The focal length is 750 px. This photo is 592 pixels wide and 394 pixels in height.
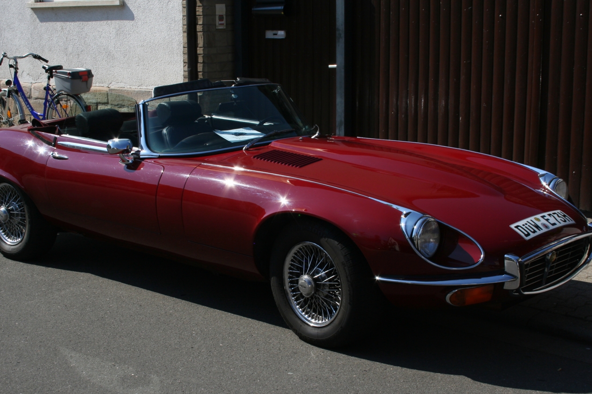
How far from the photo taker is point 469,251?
3736 millimetres

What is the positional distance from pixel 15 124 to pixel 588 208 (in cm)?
787

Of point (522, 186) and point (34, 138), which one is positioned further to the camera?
point (34, 138)

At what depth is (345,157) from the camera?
15.1 feet

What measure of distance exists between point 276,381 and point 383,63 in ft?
16.7

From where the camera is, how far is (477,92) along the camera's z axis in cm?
749

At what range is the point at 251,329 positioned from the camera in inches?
175

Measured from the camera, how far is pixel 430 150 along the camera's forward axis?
202 inches

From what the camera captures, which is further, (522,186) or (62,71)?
(62,71)

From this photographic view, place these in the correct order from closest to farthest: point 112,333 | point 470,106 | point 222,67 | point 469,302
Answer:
point 469,302 → point 112,333 → point 470,106 → point 222,67

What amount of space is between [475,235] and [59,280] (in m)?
3.09

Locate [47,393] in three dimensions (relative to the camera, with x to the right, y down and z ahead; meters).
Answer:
(-1.21, 0.96, 3.58)

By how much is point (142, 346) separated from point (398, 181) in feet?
5.59

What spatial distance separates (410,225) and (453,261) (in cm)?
28

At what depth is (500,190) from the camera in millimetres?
4262

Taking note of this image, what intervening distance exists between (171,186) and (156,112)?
651 millimetres

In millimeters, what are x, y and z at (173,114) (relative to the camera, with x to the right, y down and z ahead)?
(-817, -553, 4983)

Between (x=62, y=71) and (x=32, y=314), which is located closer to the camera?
(x=32, y=314)

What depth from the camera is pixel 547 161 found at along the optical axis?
23.4 ft

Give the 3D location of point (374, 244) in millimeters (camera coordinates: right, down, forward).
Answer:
(397, 241, 3775)

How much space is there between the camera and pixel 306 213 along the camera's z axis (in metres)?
3.99

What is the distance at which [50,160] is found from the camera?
535 cm

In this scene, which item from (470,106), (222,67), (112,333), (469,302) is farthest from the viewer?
(222,67)
